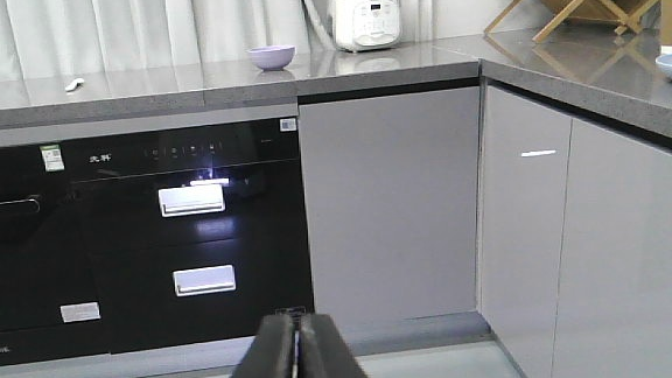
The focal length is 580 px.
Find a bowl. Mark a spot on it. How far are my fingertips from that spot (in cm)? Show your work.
Where the fingertips would meet: pixel (299, 358), depth ≈ 12.0 cm
Bowl: pixel (277, 56), depth ≈ 158.7 cm
Ahead = object depth - fingertip depth = 158.7 - 12.0 = 146.7 cm
Right of the fingertips ≈ -5.9 cm
Down from the fingertips ≈ -45.4 cm
Distance = sqrt(ahead^2 + right^2 + down^2) = sqrt(146.7^2 + (-5.9)^2 + (-45.4)^2) = 153.7 cm
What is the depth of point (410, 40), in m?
2.022
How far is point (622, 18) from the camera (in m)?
1.512
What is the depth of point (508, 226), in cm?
139.7
